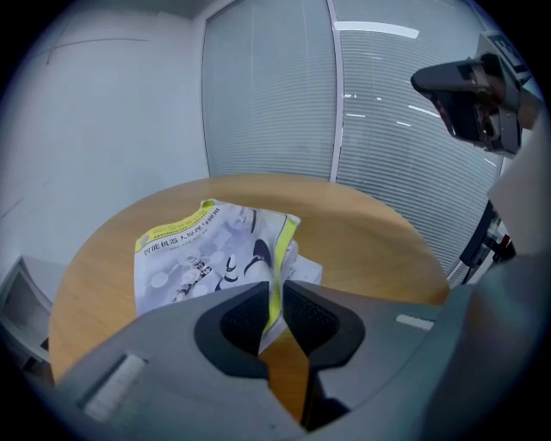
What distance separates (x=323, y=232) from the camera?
0.796 feet

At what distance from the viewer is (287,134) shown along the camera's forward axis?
0.692 m

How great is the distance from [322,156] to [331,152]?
5.6 cm

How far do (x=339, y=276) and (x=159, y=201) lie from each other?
0.570 m

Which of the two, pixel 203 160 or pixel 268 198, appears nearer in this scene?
pixel 268 198

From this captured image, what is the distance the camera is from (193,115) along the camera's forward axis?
89.5 cm

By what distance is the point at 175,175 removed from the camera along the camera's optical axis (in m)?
1.084

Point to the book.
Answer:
(199,254)

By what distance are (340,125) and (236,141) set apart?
2.353ft

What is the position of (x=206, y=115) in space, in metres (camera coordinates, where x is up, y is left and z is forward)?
(0.903, 0.594, 0.883)

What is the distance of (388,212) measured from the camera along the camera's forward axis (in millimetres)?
319

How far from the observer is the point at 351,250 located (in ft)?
0.658

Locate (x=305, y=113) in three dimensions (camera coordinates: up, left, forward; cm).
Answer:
(58.3, -17.1, 59.0)

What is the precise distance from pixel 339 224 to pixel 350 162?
1.741 ft

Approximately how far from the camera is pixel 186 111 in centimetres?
85.6

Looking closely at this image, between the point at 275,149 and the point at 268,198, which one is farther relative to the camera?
the point at 275,149

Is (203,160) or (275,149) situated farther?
(203,160)

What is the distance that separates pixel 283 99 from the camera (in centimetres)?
60.0
